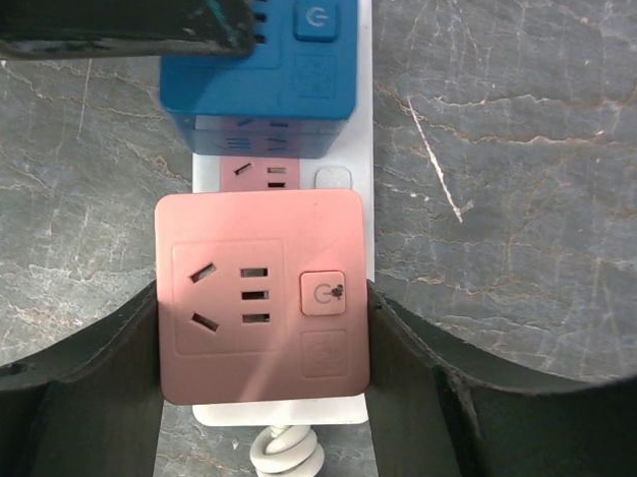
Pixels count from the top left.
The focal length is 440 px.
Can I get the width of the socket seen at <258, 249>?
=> 0.057 meters
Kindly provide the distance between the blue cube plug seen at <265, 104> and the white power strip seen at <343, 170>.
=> 0.068 meters
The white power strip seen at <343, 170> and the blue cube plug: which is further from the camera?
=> The white power strip
